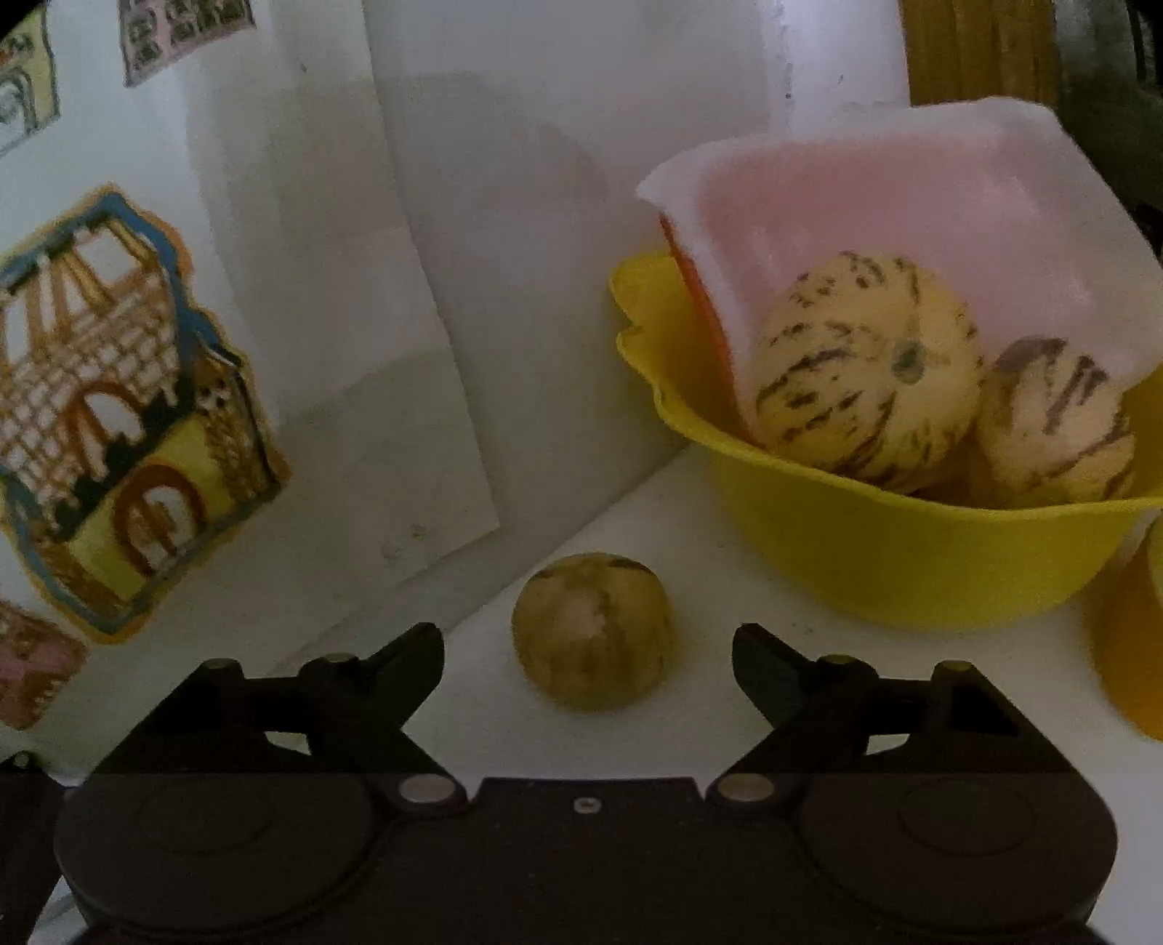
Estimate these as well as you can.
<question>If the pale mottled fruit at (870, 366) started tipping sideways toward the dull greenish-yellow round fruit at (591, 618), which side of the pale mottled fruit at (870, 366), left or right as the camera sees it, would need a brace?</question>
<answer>Left</answer>
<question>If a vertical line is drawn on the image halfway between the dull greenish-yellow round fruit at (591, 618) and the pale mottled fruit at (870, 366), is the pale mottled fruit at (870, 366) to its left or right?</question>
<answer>Right</answer>
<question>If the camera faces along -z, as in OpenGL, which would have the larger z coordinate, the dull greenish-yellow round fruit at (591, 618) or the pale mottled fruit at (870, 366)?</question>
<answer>The pale mottled fruit</answer>
